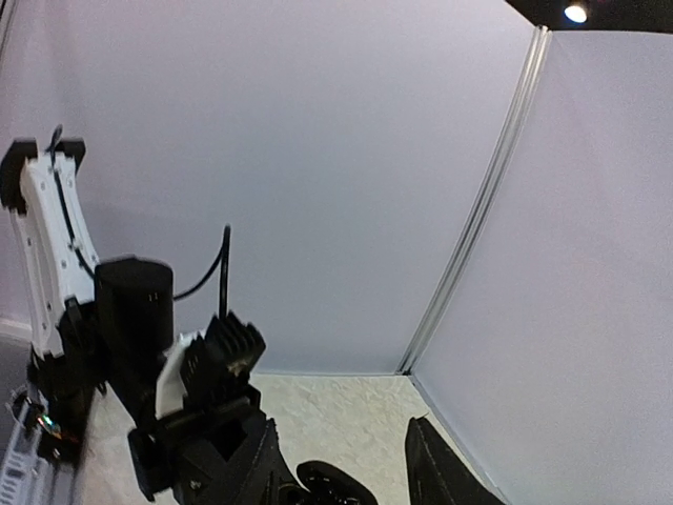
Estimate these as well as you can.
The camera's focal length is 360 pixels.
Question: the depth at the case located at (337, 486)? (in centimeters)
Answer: Maybe 16.1 centimeters.

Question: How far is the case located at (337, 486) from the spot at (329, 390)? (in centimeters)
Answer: Around 60.1 centimeters.

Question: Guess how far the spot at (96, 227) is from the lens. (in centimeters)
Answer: Estimated at 53.4 centimeters.

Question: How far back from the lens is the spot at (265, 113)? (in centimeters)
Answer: Roughly 56.5 centimeters from the viewpoint.

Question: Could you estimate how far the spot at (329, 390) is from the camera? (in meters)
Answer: About 0.735 meters from the camera.

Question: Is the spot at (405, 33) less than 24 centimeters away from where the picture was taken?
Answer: no

